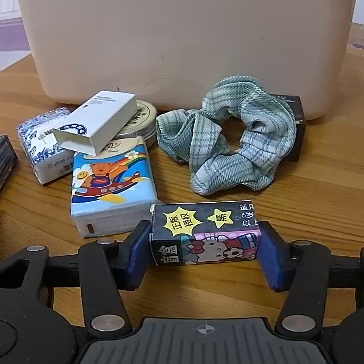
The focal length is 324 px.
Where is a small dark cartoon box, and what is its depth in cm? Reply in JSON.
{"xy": [207, 232], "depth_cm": 13.1}
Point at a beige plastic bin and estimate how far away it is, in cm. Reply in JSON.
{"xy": [190, 33], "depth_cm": 21.1}
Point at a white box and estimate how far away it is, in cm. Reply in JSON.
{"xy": [104, 121], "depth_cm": 19.7}
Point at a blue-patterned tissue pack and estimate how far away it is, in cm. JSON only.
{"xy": [41, 141], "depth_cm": 20.7}
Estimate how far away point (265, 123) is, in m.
0.186
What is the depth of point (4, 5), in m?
0.684
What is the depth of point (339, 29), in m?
0.201
